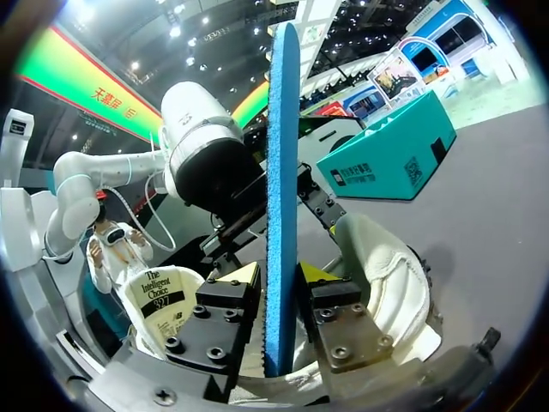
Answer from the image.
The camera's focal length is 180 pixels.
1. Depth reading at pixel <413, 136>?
0.26 meters
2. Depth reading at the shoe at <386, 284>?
0.07 meters
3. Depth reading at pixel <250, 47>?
4.72 meters
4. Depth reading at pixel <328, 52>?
6.10 meters
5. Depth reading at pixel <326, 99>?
6.72 meters
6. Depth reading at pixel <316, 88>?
6.72 meters
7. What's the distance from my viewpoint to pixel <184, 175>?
0.12 meters
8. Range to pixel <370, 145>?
0.29 meters
